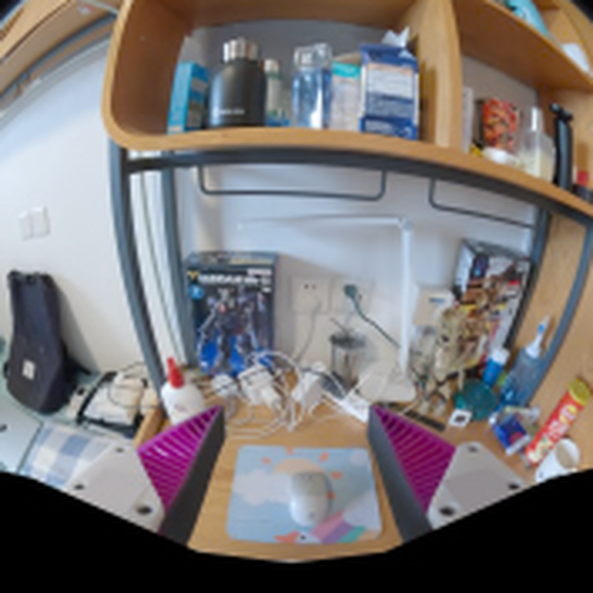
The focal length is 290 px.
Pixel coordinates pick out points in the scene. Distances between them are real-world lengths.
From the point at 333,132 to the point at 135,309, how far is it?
40.5 centimetres

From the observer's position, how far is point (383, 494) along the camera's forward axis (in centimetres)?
42.4

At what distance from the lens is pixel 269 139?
272mm

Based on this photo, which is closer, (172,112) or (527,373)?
(172,112)

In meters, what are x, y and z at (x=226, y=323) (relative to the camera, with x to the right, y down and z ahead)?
(-0.152, 0.058, 0.621)

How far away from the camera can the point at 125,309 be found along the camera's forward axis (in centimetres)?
73.2

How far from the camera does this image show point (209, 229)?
24.13 inches

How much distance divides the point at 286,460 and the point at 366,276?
16.70 inches

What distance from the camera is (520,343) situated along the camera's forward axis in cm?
63.5

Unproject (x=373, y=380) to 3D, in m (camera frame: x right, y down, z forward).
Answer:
(0.187, 0.202, 0.674)

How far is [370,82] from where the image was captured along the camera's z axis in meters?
0.257

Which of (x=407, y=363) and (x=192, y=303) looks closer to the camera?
(x=192, y=303)

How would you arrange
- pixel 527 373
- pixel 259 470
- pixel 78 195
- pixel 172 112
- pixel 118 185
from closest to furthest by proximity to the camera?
pixel 172 112 < pixel 118 185 < pixel 259 470 < pixel 527 373 < pixel 78 195

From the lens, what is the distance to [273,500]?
41.8cm

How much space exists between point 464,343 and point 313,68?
657mm

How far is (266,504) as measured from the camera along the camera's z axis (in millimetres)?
410

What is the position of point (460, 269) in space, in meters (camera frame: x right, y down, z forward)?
(0.373, -0.061, 0.591)

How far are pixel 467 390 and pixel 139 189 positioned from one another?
0.921 m

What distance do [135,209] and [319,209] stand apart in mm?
426

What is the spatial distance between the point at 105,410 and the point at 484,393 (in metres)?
0.982

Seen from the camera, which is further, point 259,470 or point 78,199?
point 78,199

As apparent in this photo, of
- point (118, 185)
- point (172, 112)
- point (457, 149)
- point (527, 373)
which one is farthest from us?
point (527, 373)

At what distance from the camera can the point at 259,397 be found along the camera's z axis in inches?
24.53
